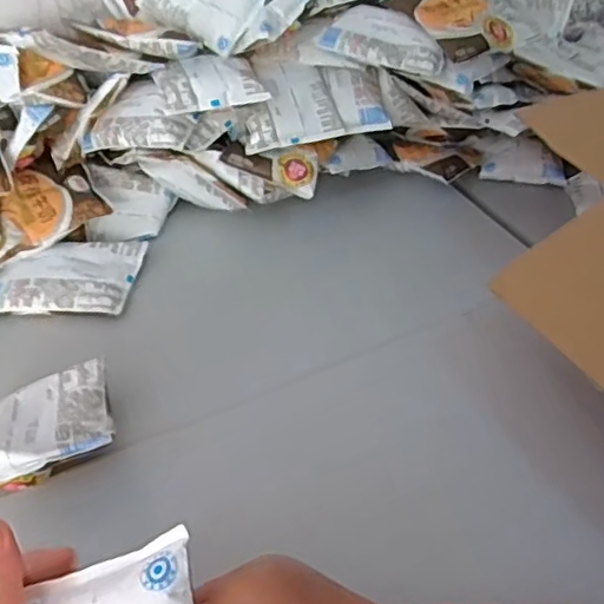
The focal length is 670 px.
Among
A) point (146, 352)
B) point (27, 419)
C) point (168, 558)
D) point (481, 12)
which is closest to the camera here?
point (168, 558)

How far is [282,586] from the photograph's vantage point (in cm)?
32.1

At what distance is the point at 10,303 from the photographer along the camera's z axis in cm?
61.8

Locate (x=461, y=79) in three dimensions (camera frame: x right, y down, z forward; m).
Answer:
(0.157, -0.219, 0.631)

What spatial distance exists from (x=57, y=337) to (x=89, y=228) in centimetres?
14.2

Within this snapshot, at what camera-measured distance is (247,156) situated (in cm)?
66.1

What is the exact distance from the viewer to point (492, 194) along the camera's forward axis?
2.404 feet

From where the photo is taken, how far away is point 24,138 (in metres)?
0.650

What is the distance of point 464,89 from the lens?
2.065 ft

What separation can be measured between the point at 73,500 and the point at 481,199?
0.503 metres

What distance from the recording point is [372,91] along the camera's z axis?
667 millimetres

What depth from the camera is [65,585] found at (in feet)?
1.030

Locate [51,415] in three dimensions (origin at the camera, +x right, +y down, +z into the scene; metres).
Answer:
(-0.170, 0.077, 0.489)

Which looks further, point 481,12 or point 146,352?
point 481,12

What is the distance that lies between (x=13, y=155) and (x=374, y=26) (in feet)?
1.210

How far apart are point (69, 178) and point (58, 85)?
88 mm

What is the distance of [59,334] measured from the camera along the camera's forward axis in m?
0.596

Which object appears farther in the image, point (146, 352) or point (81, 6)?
point (81, 6)

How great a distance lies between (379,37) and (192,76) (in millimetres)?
188

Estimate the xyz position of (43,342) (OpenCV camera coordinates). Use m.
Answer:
(-0.213, 0.032, 0.591)

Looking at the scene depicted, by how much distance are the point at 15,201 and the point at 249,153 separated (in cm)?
21.8

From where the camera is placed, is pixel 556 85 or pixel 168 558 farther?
pixel 556 85

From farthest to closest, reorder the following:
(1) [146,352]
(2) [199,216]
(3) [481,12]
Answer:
1. (2) [199,216]
2. (3) [481,12]
3. (1) [146,352]
